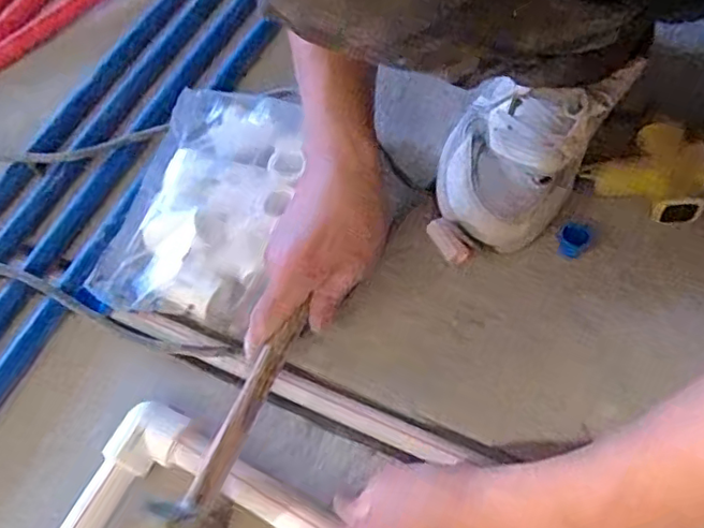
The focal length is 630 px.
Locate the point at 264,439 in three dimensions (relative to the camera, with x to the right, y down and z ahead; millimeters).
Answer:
(-66, 133, 473)

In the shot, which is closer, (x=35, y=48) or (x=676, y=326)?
(x=676, y=326)

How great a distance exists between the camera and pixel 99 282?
50.6cm

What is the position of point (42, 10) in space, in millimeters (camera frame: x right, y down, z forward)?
(-343, -281, 694)

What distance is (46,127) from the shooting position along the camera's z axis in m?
0.611

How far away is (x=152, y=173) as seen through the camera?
552mm

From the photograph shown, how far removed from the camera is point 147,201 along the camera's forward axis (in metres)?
0.534

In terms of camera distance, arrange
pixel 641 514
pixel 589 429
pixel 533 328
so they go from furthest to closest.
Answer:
pixel 533 328 > pixel 589 429 > pixel 641 514

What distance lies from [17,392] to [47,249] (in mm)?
124

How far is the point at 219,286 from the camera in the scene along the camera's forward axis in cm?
50.1

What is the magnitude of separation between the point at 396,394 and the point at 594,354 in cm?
15.8

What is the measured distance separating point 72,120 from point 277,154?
23.5 cm

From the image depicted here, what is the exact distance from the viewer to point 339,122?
42.0cm

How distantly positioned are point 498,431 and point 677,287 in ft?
0.652

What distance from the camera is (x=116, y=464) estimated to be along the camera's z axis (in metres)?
0.435

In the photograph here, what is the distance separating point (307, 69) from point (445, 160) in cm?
16.4

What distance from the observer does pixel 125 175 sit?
578 millimetres

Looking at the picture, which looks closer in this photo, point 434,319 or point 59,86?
point 434,319

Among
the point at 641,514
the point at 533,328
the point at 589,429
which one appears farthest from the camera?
the point at 533,328

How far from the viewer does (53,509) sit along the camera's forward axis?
460 mm

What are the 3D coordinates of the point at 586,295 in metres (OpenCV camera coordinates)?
(0.193, 0.026, 0.517)

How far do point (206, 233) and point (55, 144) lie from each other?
0.695ft
